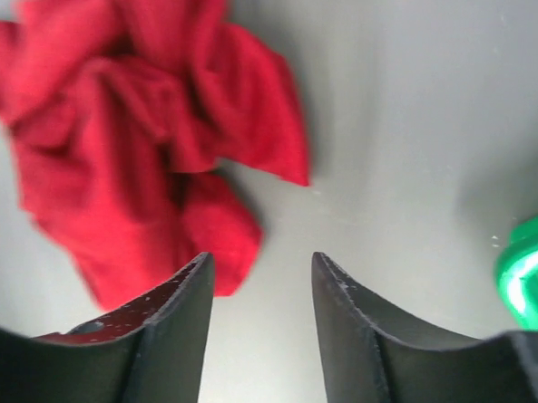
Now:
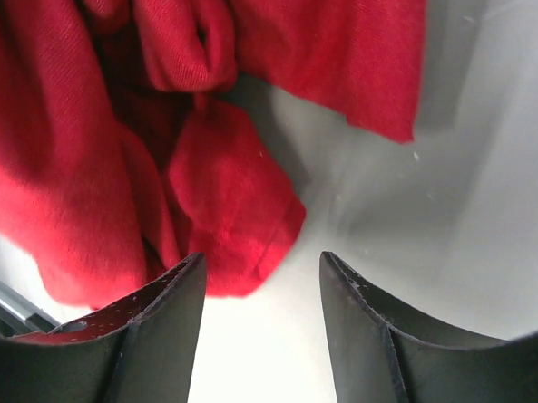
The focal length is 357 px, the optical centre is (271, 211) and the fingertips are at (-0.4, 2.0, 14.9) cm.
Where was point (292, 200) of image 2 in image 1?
[254, 227]
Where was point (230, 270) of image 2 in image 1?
[221, 275]
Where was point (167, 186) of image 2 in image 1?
[181, 225]
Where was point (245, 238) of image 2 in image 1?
[229, 253]
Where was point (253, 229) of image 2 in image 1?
[233, 246]
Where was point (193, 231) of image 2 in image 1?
[197, 252]
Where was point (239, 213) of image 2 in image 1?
[224, 237]
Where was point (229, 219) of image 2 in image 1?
[218, 242]
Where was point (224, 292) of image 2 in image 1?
[217, 293]
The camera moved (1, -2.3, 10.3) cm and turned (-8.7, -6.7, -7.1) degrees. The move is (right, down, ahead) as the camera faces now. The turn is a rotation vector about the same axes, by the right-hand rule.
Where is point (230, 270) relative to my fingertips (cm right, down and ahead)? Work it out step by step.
Same point in image 1: (221, 275)
Lens distortion: small
Without the rotation = (221, 275) rotated by (8.7, 6.7, 7.1) degrees = (259, 216)
Parallax in y = 216 - 270 = -54 px
Pixels from centre = 216 - 211 = 5 px
Depth = (focal length * move down - pixels from centre * move ahead) / parallax = (357 * (-2.3) - 5 * 10.3) / (-54) = (-821.1 - 51.5) / (-54) = -872.6 / (-54) = 16.2 cm
Right of the camera = (x - centre x) * depth / focal length = (230 - 271) * 16.2 / 357 = -1.9 cm
Down from the camera = (y - centre y) * depth / focal length = (270 - 211) * 16.2 / 357 = 2.7 cm
From the fingertips = (right, down, depth) - fingertips = (-1.9, 2.7, 16.2) - (-0.4, 2.0, 14.9) = (-1.5, 0.7, 1.3) cm
If I closed now, would that point be between the fingertips? maybe
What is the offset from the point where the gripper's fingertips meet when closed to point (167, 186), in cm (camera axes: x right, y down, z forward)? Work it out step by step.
Same point in image 1: (181, 225)
Lens distortion: small
Without the rotation = (181, 225) rotated by (8.7, 6.7, 7.1) degrees = (226, 162)
Parallax in x = 226 - 167 = 59 px
Pixels from centre = 226 - 271 = -45 px
Depth = (focal length * move right - pixels from centre * move ahead) / parallax = (357 * 1 - (-45) * 10.3) / 59 = (357 - (-463.5)) / 59 = 820.5 / 59 = 13.9 cm
Right of the camera = (x - centre x) * depth / focal length = (167 - 271) * 13.9 / 357 = -4.0 cm
Down from the camera = (y - centre y) * depth / focal length = (186 - 211) * 13.9 / 357 = -1.0 cm
From the fingertips = (right, down, depth) - fingertips = (-4.0, -1.0, 13.9) - (-0.4, 2.0, 14.9) = (-3.6, -3.0, -1.0) cm
If I closed now, would that point be between the fingertips? no
